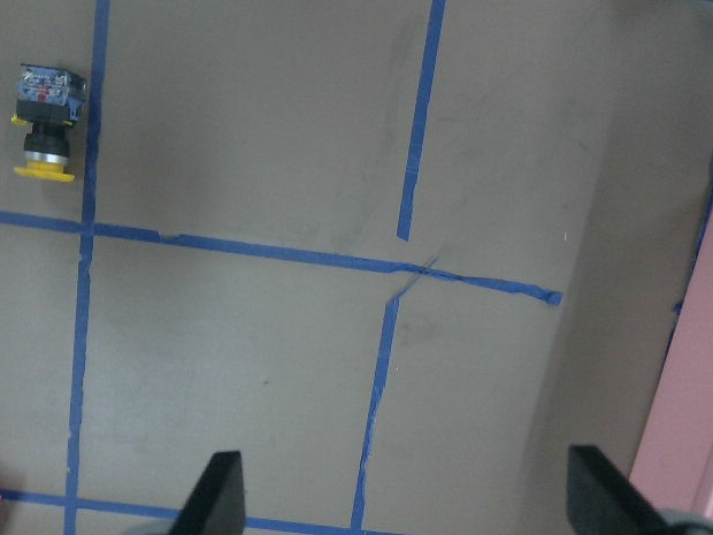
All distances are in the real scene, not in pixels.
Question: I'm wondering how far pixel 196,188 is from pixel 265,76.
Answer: 3.9 inches.

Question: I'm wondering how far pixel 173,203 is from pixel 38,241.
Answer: 4.3 inches.

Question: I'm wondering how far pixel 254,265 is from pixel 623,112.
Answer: 12.1 inches.

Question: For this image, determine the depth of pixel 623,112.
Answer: 16.0 inches.

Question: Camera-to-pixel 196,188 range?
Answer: 16.1 inches.

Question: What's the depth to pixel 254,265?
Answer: 16.5 inches.

